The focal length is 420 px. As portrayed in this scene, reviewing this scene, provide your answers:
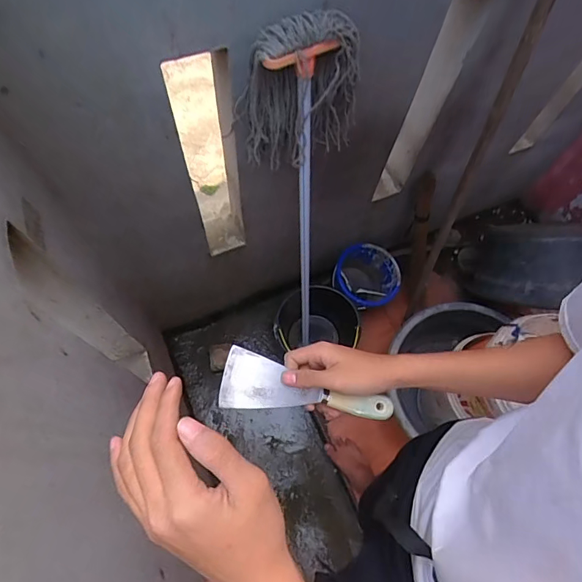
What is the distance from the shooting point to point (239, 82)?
0.680 metres

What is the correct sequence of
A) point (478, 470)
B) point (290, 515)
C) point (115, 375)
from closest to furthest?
point (478, 470) < point (115, 375) < point (290, 515)

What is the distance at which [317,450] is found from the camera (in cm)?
149.3

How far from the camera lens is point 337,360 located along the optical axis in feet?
1.587

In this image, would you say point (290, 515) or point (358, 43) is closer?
point (358, 43)

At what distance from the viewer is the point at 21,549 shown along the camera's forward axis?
29.6 centimetres

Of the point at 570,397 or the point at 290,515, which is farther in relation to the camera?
the point at 290,515

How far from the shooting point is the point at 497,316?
1425 mm

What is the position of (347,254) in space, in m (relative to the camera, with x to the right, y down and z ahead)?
(0.203, -0.133, 1.502)

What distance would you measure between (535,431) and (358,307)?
1.127 meters

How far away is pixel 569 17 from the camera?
763 millimetres

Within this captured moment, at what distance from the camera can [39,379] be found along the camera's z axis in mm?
426

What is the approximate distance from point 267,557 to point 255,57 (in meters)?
0.623

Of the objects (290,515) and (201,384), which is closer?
(290,515)

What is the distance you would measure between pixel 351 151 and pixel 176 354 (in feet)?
3.134

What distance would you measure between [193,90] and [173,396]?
8.132 feet

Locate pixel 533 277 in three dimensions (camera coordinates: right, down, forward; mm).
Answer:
(747, -41, 1288)

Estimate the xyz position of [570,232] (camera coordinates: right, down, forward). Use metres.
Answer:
(0.890, -0.186, 1.333)

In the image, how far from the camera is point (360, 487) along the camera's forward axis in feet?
4.647

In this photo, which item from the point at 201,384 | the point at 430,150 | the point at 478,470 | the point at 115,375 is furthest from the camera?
the point at 201,384

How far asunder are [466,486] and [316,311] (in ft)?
3.924

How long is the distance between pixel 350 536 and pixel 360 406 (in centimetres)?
113.0

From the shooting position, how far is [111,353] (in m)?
0.970
